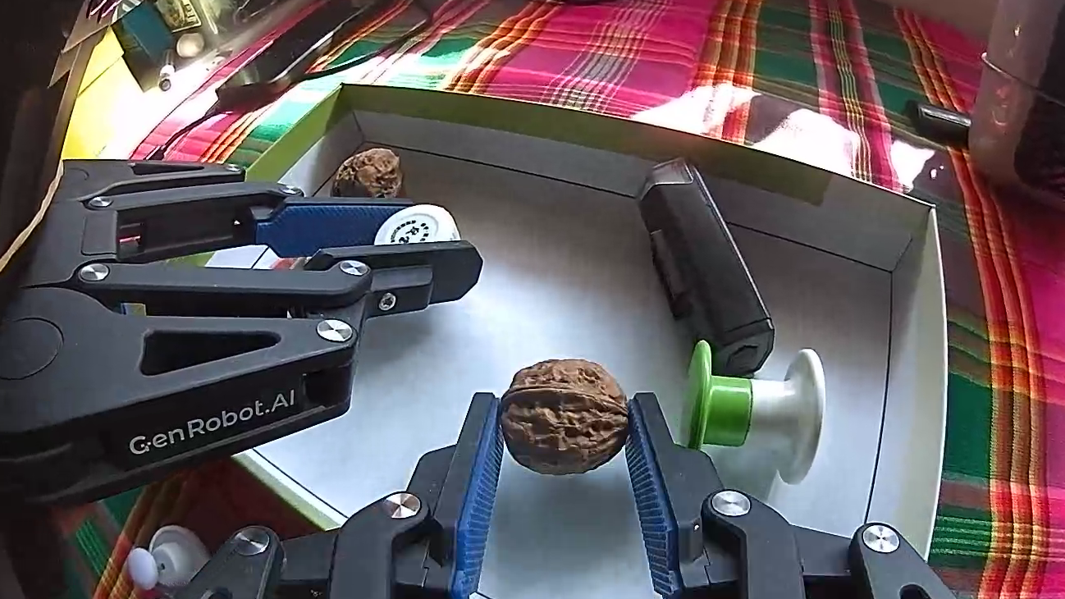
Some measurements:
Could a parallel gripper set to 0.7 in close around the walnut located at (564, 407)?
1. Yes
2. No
2
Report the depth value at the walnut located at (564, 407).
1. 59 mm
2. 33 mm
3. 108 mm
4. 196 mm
3
